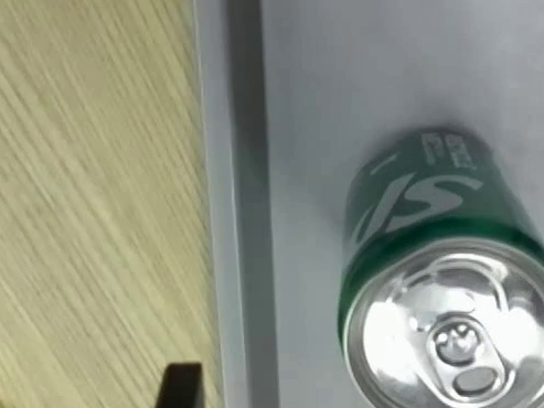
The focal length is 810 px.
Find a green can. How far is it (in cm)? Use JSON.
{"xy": [456, 296], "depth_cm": 18.7}
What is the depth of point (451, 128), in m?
0.274
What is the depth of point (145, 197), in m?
0.302
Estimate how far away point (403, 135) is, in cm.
27.7
